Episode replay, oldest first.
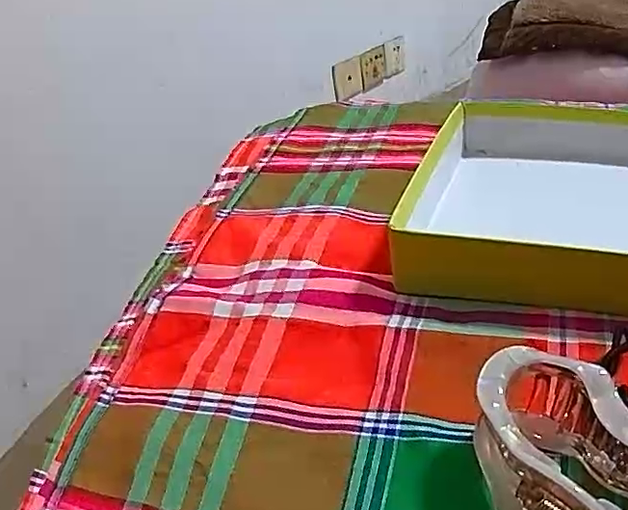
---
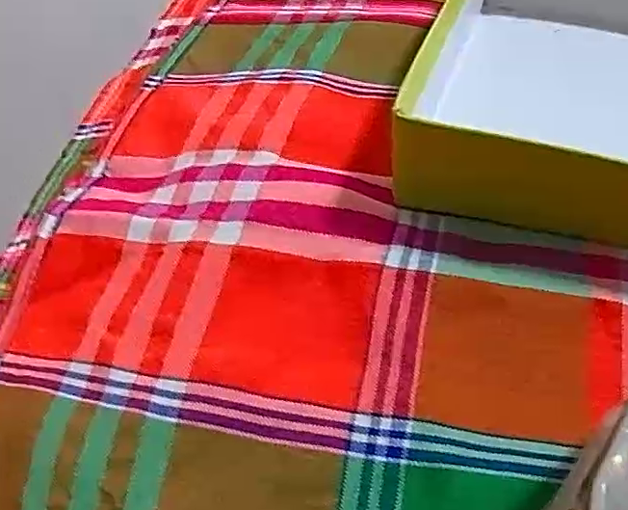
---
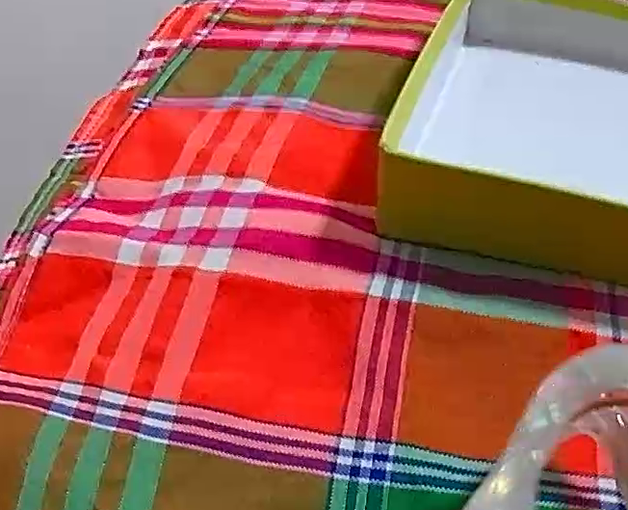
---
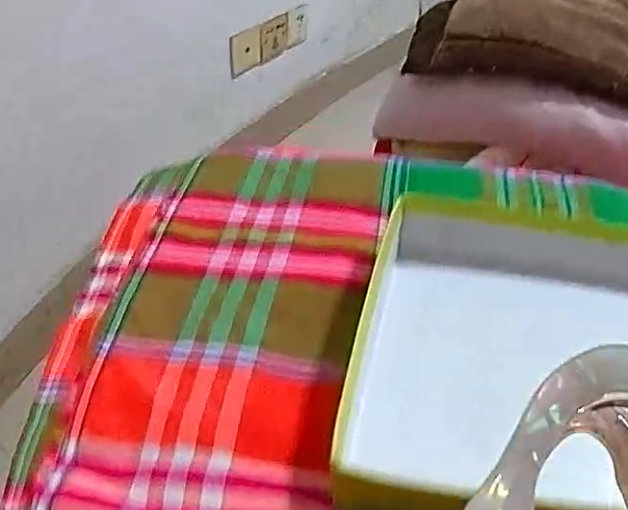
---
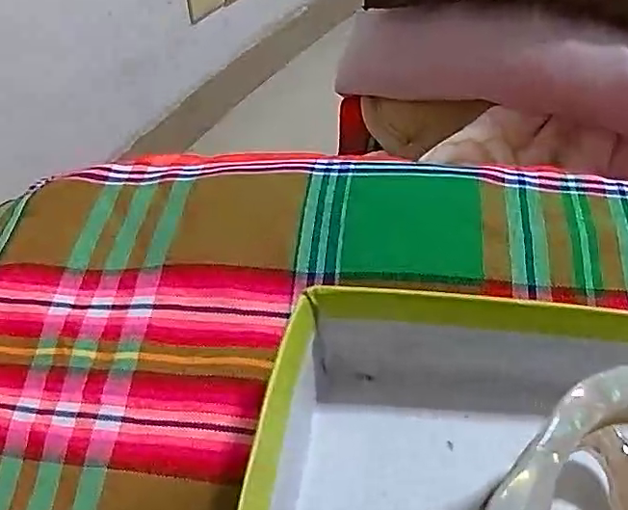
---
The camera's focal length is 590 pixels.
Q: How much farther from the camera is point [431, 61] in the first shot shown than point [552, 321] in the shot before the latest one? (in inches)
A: 48.9 inches
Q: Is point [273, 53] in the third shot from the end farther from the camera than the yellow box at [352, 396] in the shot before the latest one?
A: Yes
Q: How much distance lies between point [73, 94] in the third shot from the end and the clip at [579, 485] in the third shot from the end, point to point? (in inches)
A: 35.8 inches
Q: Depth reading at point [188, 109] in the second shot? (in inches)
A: 8.9 inches
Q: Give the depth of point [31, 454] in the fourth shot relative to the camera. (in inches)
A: 8.9 inches
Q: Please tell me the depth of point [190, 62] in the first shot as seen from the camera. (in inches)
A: 38.6 inches
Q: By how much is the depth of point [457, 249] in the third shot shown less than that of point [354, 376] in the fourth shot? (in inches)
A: 1.6 inches
